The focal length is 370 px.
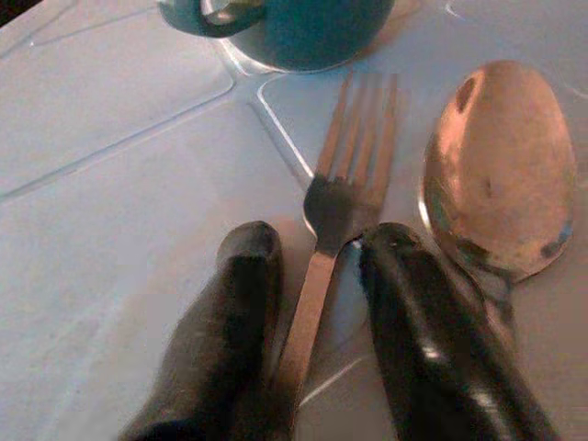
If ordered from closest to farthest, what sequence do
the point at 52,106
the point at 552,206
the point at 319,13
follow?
the point at 552,206 → the point at 319,13 → the point at 52,106

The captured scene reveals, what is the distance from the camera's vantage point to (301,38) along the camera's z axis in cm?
13.0

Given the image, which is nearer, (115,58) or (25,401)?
(25,401)

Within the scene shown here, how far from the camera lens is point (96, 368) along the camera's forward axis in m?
0.089

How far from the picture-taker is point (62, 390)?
3.40 inches

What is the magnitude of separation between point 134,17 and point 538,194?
0.201 metres

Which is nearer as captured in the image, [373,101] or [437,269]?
[437,269]

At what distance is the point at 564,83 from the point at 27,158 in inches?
7.77

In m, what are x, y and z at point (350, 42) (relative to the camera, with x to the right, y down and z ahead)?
(0.022, -0.063, 0.136)

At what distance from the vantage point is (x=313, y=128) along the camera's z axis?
0.130 meters

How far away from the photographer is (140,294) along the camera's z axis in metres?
0.099

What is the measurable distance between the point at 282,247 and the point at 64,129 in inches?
4.09

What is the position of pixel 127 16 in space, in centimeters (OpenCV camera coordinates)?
(-8.6, -10.3, 19.3)

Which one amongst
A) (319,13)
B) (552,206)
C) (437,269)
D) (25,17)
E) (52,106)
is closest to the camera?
(437,269)

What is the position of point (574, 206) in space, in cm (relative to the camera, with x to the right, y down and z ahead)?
(7.9, -0.2, 10.2)

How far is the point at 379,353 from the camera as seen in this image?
0.083m

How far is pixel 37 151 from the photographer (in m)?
0.137

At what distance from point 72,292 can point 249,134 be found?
0.074 metres

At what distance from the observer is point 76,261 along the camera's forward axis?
107mm

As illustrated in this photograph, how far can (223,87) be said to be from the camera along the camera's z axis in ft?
0.487

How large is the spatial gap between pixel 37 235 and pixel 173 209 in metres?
0.042

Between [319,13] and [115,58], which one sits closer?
[319,13]

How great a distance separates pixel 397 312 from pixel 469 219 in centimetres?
4.1
